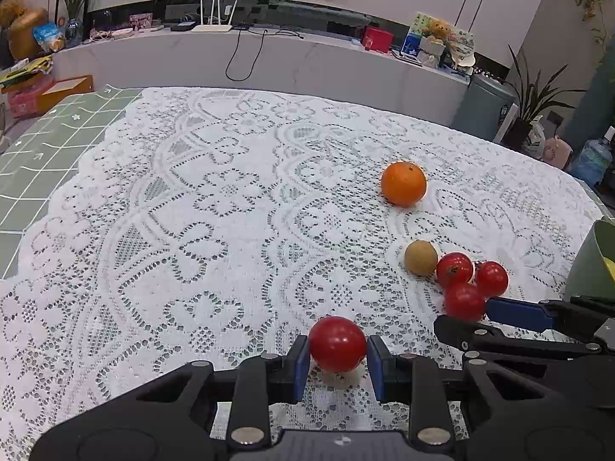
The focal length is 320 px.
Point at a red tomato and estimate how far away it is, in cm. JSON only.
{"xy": [336, 340], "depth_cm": 15.0}
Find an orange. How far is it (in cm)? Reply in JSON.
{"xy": [402, 182], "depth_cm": 27.9}
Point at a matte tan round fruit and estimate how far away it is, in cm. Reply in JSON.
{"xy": [421, 259], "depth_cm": 23.7}
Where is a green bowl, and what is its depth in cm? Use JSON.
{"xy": [589, 276], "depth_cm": 21.7}
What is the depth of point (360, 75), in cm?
140.4
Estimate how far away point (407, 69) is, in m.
1.387
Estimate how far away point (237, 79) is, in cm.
132.9
